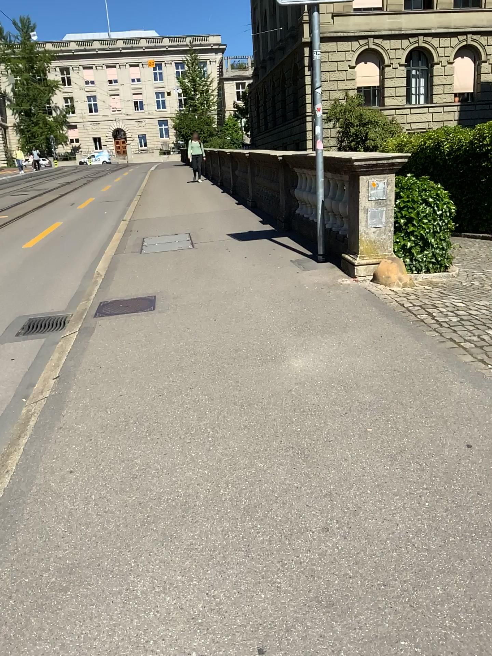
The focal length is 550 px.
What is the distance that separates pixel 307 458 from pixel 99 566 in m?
0.93

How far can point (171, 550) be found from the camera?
1.87 m

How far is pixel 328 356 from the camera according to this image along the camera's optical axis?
11.1ft

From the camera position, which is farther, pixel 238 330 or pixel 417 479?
pixel 238 330

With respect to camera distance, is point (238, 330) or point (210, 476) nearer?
point (210, 476)

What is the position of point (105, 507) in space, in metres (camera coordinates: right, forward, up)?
(-0.55, 2.13, -0.71)

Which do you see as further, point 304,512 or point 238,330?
point 238,330

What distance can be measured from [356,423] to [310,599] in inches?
41.9

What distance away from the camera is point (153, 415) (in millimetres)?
2830

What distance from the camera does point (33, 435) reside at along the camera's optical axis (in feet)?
8.97

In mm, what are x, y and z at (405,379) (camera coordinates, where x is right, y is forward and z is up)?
(861, 2980, -290)

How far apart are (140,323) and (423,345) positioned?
6.99 ft

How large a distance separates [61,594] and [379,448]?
4.45 ft

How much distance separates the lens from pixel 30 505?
86.7 inches

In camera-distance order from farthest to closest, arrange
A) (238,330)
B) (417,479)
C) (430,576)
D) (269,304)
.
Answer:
(269,304), (238,330), (417,479), (430,576)

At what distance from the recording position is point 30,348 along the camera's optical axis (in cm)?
405

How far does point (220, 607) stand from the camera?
163 centimetres

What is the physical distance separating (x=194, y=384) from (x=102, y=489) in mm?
1002

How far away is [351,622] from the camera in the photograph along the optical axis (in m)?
1.54

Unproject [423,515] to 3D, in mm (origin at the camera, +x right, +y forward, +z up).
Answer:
(623, 1935, -670)

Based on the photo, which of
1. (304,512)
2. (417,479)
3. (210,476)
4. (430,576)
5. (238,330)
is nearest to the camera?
(430,576)

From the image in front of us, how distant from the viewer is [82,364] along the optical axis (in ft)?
11.8

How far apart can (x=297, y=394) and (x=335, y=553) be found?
46.1 inches
